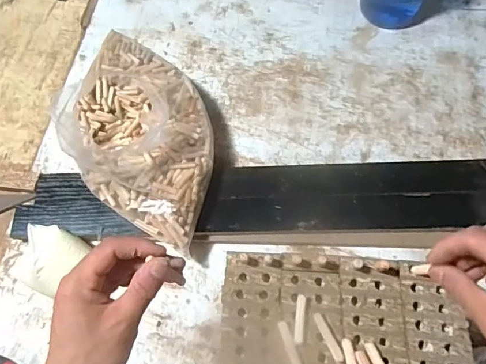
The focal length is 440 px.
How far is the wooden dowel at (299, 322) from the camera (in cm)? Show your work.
Edges: (301, 294), (298, 345)
True size ≈ 4.3 cm
Size in the image = √((301 - 298)² + (345 - 294)²) = 51 px
Depth = focal length × true size / size in the image = 440 × 4.3 / 51 = 37.1 cm
